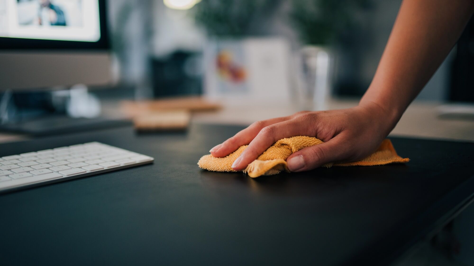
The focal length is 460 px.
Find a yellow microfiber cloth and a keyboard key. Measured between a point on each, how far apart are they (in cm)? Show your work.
Yellow microfiber cloth: at (285, 150), depth: about 41.4 cm
Keyboard key: at (50, 176), depth: about 39.3 cm
Offset across the image: about 20.7 cm
Depth offset = 41.4 - 39.3 = 2.1 cm
Distance = sqrt(offset across the image^2 + depth offset^2) = sqrt(20.7^2 + 2.1^2) = 20.8 cm
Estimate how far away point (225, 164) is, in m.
0.42
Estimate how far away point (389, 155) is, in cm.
45.2
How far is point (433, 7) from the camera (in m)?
0.49
